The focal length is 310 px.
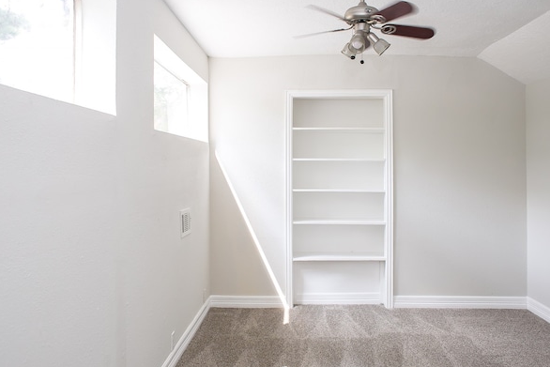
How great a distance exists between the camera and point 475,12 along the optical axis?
2303 millimetres

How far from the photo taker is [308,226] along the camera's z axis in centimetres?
341

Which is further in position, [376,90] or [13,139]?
[376,90]

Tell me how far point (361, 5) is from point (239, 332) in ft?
8.59

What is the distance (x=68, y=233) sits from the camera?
3.98 feet

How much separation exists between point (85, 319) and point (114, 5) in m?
1.46

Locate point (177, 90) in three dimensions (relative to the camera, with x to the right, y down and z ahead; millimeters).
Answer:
(-891, -854, 2927)

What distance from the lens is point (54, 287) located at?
1143mm

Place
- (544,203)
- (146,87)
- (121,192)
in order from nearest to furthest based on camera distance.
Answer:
(121,192) < (146,87) < (544,203)

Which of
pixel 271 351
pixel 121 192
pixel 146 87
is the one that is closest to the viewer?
pixel 121 192

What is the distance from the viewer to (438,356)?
7.71ft

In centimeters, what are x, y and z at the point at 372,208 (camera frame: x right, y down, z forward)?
(105, 27, 338)

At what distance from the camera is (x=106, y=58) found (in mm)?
1558

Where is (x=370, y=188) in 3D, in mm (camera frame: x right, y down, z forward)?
(1026, 51, 3363)

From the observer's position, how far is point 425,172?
127 inches

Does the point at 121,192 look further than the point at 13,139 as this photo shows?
Yes

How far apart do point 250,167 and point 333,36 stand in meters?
1.46

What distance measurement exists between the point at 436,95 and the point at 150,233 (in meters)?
2.98

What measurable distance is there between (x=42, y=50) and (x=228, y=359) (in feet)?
7.23

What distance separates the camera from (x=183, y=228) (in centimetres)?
249

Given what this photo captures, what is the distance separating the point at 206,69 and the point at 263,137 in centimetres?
88

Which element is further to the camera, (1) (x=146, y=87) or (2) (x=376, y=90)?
(2) (x=376, y=90)

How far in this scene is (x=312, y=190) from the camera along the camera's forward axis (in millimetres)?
3123
